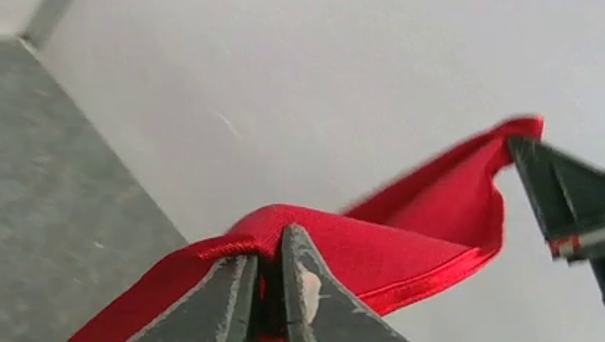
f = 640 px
- Quick sanity check: the point at x=196, y=157 more than 47 cm out from the camera?
- Yep.
- Quick sanity check: the point at x=213, y=30 more than 200 cm out from the camera?
- Nope.
- Quick sanity check: the point at x=119, y=146 more than 40 cm out from the camera?
- Yep.
- Quick sanity check: the point at x=84, y=79 more than 200 cm out from the camera?
- Nope.
- Quick sanity check: the point at x=149, y=146 more than 200 cm out from the camera?
- Nope.
- Quick sanity check: the point at x=119, y=217 more than 60 cm out from the camera?
- Yep.
